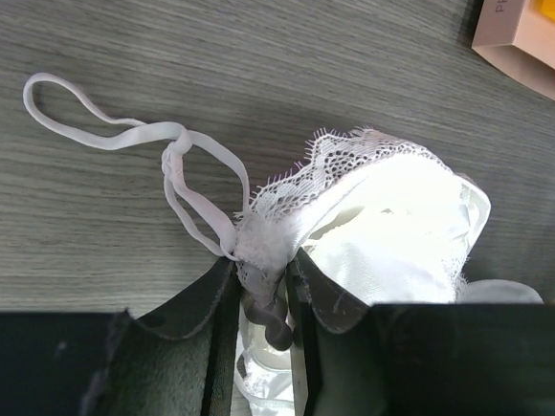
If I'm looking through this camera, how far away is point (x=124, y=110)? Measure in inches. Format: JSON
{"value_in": 6}
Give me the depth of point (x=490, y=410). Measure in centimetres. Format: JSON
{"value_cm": 3}
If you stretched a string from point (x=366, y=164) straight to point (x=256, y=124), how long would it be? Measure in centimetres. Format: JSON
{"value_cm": 5}
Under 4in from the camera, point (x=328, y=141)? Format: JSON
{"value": false}
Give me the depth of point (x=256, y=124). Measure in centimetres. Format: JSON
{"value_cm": 17}
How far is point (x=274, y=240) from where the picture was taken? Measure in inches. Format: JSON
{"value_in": 5}
